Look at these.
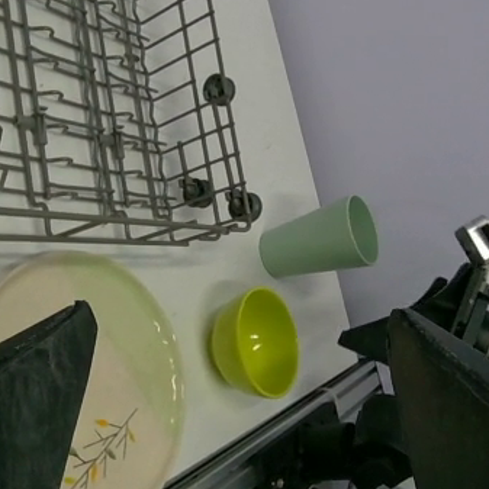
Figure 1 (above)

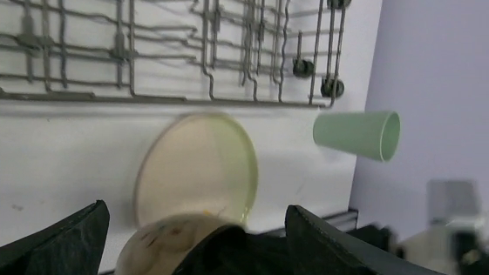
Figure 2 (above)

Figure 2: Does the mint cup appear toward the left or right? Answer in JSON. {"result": "right"}
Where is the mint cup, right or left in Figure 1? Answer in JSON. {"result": "right"}
